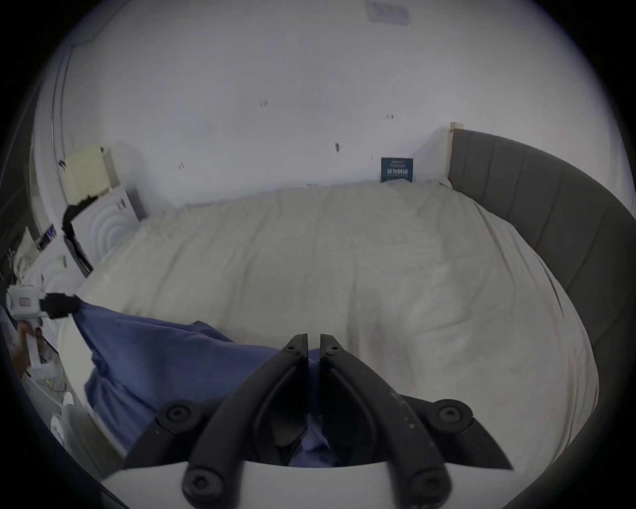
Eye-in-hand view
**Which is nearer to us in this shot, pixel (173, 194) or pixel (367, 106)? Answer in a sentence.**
Between pixel (173, 194) and pixel (367, 106), the one that comes first in depth is pixel (367, 106).

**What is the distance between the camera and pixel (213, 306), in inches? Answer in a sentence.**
From where the picture was taken, pixel (213, 306) is about 13.6 inches away.

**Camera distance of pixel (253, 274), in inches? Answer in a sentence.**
Judging by eye, pixel (253, 274) is 16.1 inches from the camera.

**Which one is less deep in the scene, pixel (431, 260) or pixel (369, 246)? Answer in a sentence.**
In the comparison between pixel (431, 260) and pixel (369, 246), the closer to the camera is pixel (431, 260).

